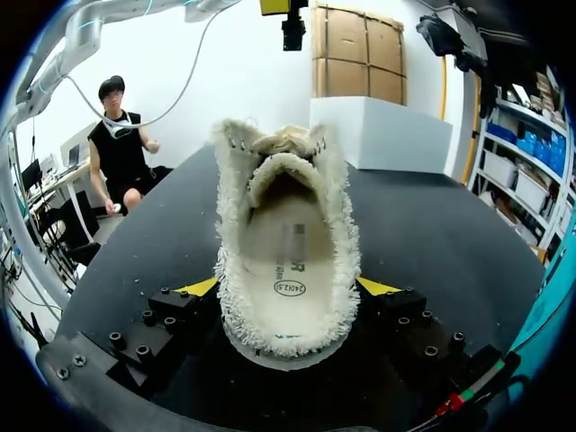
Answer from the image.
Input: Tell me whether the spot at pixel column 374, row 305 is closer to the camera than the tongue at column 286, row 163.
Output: yes
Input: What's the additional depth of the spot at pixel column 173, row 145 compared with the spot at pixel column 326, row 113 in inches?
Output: 34.6 inches
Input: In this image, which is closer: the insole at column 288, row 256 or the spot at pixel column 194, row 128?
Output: the insole at column 288, row 256
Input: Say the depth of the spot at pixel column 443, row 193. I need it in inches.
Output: 10.6 inches
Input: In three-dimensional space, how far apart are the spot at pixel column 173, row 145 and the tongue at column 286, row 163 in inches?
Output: 65.8 inches
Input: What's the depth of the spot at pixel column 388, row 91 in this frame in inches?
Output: 45.5 inches
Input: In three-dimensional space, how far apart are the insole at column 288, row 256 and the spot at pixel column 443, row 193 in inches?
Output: 13.1 inches
